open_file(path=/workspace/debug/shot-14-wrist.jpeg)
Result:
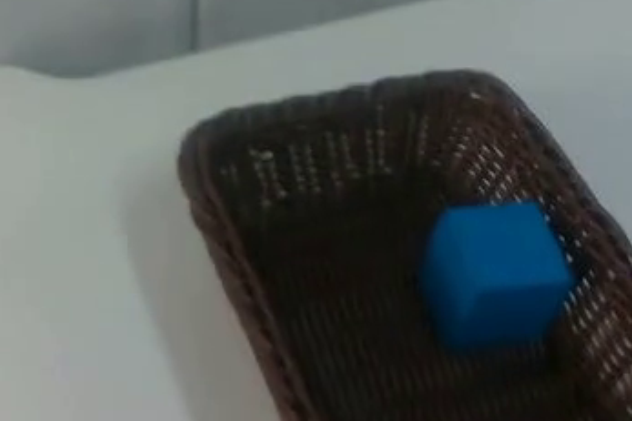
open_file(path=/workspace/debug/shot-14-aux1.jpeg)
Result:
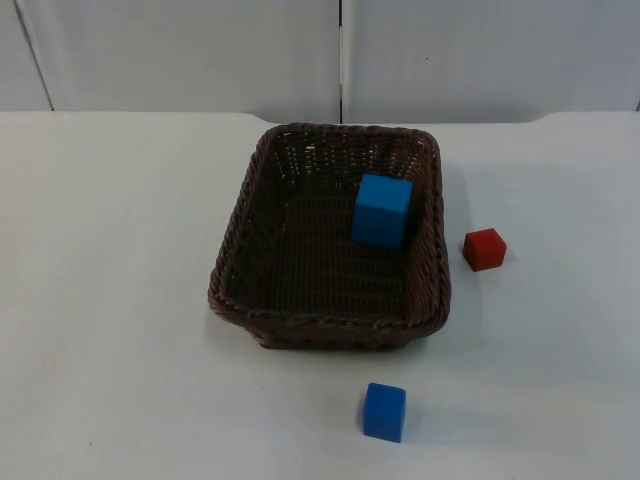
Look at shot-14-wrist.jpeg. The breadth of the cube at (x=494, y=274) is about 77mm.
